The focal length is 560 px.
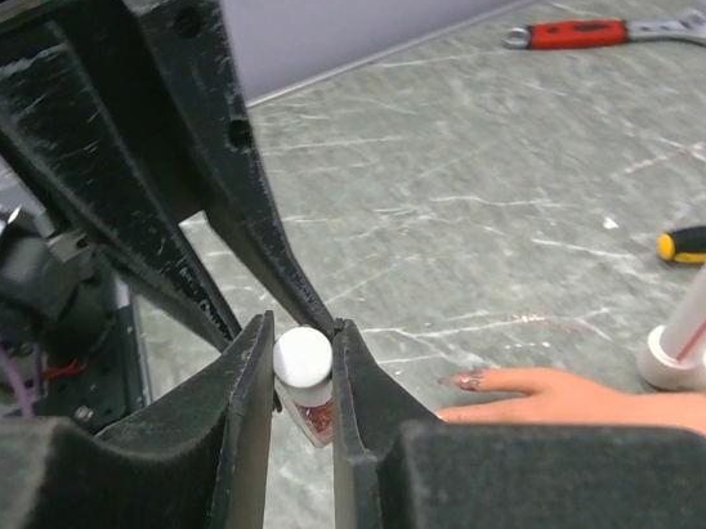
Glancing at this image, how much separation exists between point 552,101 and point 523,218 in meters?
0.163

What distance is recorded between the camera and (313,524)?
0.404 m

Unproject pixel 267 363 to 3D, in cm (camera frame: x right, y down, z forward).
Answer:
(-1.8, 2.1, 11.5)

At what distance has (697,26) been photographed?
62.1 cm

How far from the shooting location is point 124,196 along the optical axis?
5.58 inches

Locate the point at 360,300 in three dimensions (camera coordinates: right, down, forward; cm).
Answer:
(0.6, 3.2, 50.3)

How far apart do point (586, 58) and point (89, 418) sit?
2.059 feet

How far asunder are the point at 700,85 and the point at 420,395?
1.447 feet

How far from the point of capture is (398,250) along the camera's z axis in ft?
1.728

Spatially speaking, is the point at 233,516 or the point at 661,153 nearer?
the point at 233,516

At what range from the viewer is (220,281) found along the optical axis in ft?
1.760

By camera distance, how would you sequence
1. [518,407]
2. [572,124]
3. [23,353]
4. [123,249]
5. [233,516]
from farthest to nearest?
[572,124] → [23,353] → [518,407] → [123,249] → [233,516]

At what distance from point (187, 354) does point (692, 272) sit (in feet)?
1.432

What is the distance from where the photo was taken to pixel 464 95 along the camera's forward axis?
629mm

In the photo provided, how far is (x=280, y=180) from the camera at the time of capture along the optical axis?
599 mm

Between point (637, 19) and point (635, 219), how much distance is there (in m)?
0.297

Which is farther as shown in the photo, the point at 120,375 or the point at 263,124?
the point at 263,124

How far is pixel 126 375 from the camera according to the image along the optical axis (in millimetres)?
483

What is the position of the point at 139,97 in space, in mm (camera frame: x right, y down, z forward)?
(-58, -46, 149)

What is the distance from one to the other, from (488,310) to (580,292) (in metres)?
0.077

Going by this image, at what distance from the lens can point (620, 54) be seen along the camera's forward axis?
628mm

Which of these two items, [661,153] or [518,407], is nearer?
[518,407]

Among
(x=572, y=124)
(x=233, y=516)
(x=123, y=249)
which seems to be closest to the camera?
(x=233, y=516)
